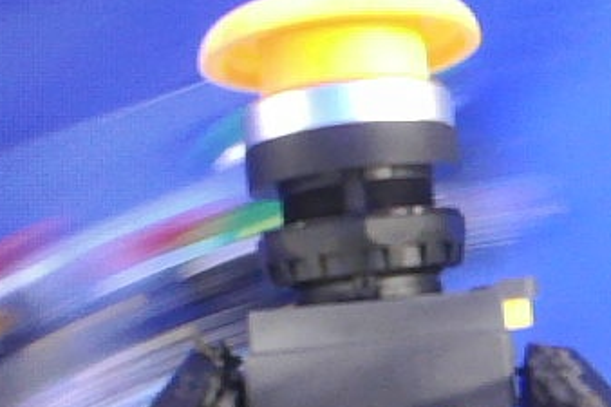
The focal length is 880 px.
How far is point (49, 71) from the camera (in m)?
0.33
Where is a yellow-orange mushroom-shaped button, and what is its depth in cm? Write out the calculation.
Position in the image: (335, 29)
Edge pixels: (201, 48), (476, 20)
Span in pixels = sqrt((476 - 201)**2 + (48 - 20)**2) = 276 px
Physical span ~ 3.5 cm
Distance from the camera = focal length * physical span / span in pixels = 880 * 3.5 / 276 = 11.2 cm
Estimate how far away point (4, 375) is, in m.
0.32
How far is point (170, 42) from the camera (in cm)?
36.1
